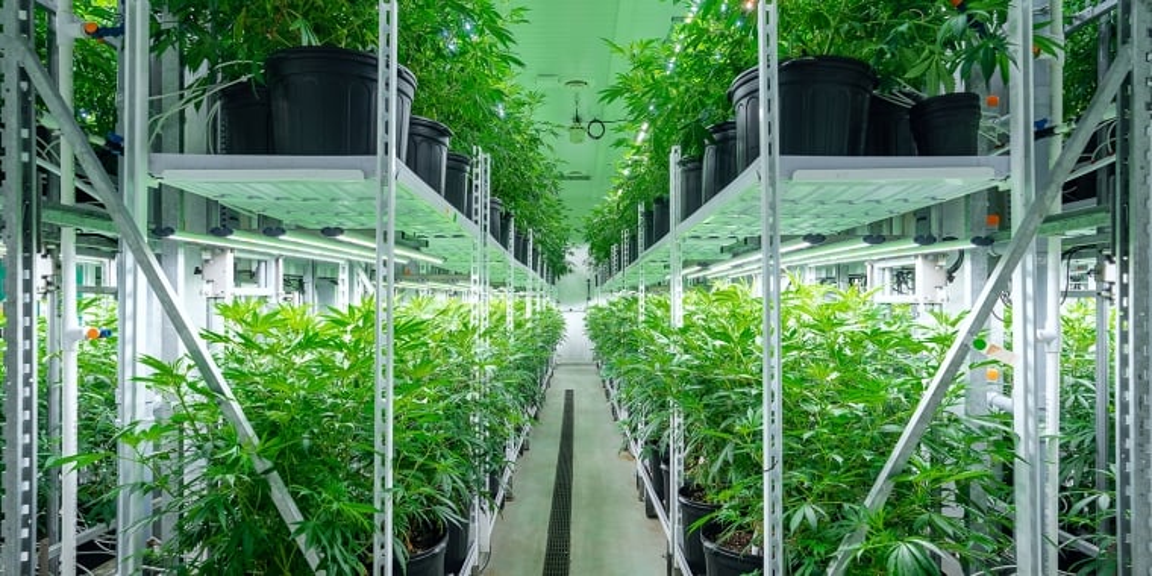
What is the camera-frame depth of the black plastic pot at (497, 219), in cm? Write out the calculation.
Edges: (498, 198), (497, 241)
Real size parallel to the image plane ≈ 30.3 cm
Apparent size = √((498 - 497)² + (241 - 198)²) = 43 px
Focal length ≈ 640 px
Distance from the camera = focal length · real size / apparent size = 640 · 30.3 / 43 = 451.0 cm
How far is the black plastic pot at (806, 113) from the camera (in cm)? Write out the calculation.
Edges: (728, 93), (873, 93)
Real size parallel to the image plane ≈ 34.8 cm
Apparent size = 873 - 728 = 145 px
Distance from the camera = focal length · real size / apparent size = 640 · 34.8 / 145 = 153.6 cm
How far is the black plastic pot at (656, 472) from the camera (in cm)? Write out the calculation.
Edges: (658, 447), (658, 498)
Real size parallel to the image plane ≈ 27.6 cm
Apparent size = 498 - 447 = 51 px
Distance from the camera = focal length · real size / apparent size = 640 · 27.6 / 51 = 346.4 cm
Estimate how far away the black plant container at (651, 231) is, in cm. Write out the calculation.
Edges: (649, 209), (651, 246)
Real size parallel to the image plane ≈ 29.8 cm
Apparent size = √((651 - 649)² + (246 - 209)²) = 37 px
Distance from the camera = focal length · real size / apparent size = 640 · 29.8 / 37 = 515.5 cm
